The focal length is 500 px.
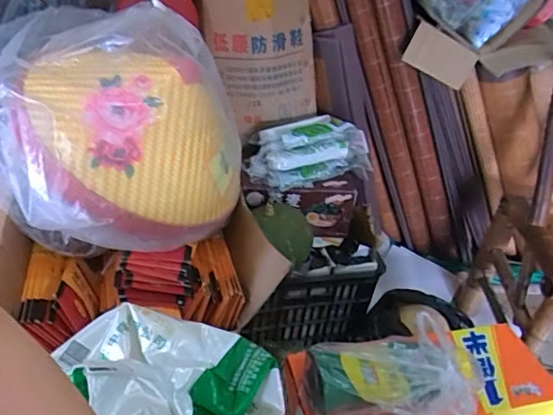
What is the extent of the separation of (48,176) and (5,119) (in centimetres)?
15.3

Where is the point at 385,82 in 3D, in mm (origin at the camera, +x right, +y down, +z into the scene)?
(283, -327, 1294)

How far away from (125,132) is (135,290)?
0.830ft

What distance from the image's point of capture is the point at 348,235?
1.209m

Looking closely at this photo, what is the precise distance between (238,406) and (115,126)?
0.440 metres

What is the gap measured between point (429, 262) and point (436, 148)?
1.227ft

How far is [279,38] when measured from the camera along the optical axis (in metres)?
1.061

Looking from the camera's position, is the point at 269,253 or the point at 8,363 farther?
the point at 269,253

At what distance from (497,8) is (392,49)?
28.6 cm

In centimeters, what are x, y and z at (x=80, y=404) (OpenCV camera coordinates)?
(-12.4, 12.5, 31.3)

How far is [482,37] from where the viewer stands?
1274 millimetres

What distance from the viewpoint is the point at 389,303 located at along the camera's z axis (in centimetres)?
115.3

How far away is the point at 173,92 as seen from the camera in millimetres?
770

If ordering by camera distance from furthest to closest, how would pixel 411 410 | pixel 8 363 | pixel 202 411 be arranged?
pixel 411 410
pixel 202 411
pixel 8 363

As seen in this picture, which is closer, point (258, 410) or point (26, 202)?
point (258, 410)

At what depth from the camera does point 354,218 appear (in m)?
1.204

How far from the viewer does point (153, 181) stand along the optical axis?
0.766 meters

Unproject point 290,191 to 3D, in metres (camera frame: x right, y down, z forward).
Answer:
(0.030, -0.033, 1.057)

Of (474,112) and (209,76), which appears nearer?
(209,76)

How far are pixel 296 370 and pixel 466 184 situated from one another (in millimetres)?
903

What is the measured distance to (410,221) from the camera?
155.0 centimetres

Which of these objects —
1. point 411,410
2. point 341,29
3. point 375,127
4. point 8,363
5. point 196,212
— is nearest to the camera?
point 8,363

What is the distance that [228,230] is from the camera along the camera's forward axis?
37.83 inches
